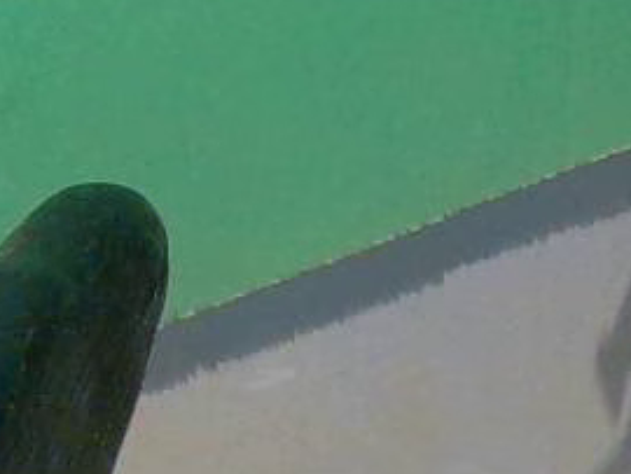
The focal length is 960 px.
The direct distance between the surface at <354, 143> and the surface at <601, 279> works out to 5.6 inches.
Going straight from the surface at <342, 197> to the surface at <22, 131> covers 3.4 inches.
The surface at <40, 386> and the surface at <358, 173> sit about 7.4 inches from each other.
The surface at <22, 131> is at a depth of 8.3 inches.
Comparing the surface at <358, 173> with the surface at <615, 309>, the nearer to the camera is the surface at <358, 173>.
The range offset of the surface at <354, 143> beyond the surface at <40, 386> is 6.9 inches.
The range from the camera to the surface at <601, 279> is 13.6 inches.
